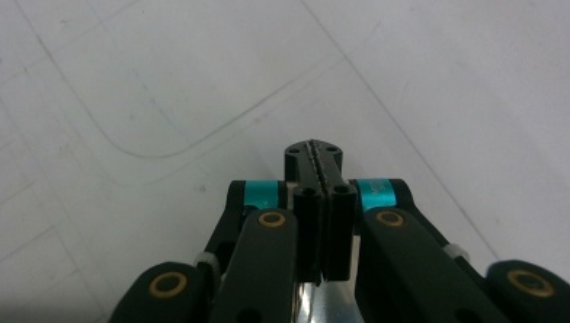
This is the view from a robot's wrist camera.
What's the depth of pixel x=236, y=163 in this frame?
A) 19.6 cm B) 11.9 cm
B) 11.9 cm
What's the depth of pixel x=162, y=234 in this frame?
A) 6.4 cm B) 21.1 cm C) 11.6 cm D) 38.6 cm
C) 11.6 cm
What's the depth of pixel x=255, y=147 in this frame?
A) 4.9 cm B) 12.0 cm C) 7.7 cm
B) 12.0 cm
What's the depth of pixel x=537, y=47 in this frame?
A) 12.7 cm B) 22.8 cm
A) 12.7 cm
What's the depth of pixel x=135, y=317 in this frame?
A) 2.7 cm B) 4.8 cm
B) 4.8 cm
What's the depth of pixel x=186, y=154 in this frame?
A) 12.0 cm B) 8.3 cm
A) 12.0 cm
